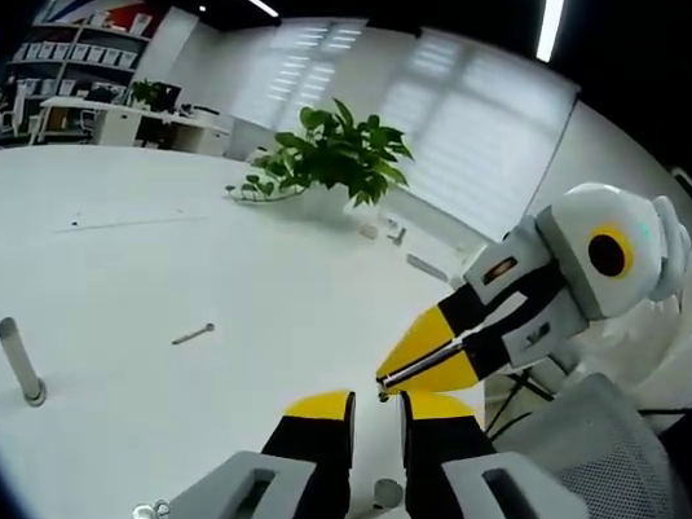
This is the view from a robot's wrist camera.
Question: How far is the spot at pixel 379,155 to the spot at pixel 562,378, in mm? A rough figure will do.
Answer: 1734 mm

Question: Does the spot at pixel 421,374 lie beyond 86 mm of the camera? Write 1 for yes and 0 for no.
Answer: 1

Question: Is the spot at pixel 564,215 more than 46 mm from where the picture was taken? Write 1 for yes and 0 for no.
Answer: 1

Question: Of the two, the spot at pixel 562,378 and the spot at pixel 379,155, which one is farther back?
Answer: the spot at pixel 562,378

Question: What is the distance between the camera and the spot at pixel 155,179, in mm? A rough figure will do.
Answer: 528 mm

